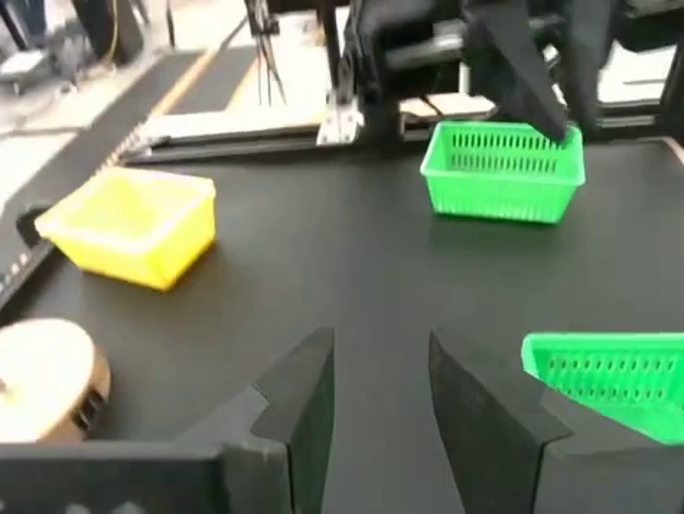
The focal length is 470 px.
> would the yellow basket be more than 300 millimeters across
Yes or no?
no
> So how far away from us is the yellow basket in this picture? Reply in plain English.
547 millimeters from the camera.
